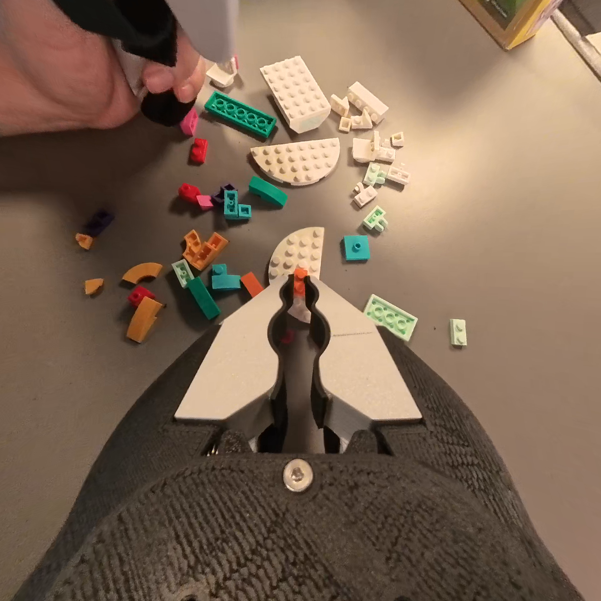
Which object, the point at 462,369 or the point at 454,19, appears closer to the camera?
the point at 462,369

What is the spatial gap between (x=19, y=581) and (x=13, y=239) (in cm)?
17.0

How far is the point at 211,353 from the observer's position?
84 millimetres

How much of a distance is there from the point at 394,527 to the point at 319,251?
0.140m

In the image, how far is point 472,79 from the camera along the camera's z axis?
0.213 m

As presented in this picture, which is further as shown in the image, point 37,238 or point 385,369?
point 37,238

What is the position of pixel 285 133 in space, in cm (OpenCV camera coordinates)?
(-1.1, -12.2, 18.4)

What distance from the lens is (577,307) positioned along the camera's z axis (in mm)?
176

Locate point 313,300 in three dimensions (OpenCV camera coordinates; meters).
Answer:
(0.006, 0.000, 0.118)

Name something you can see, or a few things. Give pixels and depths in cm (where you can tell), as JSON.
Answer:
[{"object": "green long plate", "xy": [240, 115], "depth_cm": 17.7}, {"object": "big white plate", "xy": [294, 92], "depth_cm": 17.5}, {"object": "grey table", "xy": [487, 195], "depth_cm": 18.9}, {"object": "white half-round plate", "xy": [300, 249], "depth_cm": 16.4}, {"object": "small orange brick", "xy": [300, 280]}]

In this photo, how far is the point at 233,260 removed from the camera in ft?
0.520

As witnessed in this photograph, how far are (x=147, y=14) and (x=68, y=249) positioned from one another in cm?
12.4

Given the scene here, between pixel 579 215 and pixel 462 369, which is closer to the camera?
pixel 462 369

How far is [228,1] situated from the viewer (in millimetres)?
84

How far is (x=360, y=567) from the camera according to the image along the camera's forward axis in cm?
3.9

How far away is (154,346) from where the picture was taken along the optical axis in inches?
5.61

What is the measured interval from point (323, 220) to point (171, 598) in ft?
0.557

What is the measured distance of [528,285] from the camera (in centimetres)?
17.6
